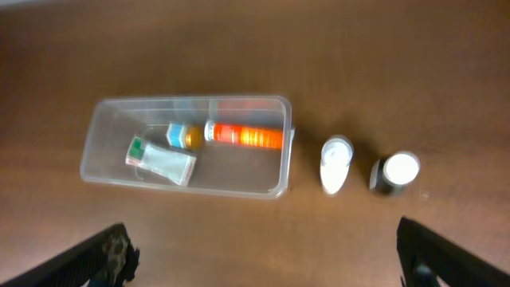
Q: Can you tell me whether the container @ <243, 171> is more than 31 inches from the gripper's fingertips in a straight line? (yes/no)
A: No
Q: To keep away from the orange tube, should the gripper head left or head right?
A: Right
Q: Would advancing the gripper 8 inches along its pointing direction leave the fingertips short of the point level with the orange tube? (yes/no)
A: Yes
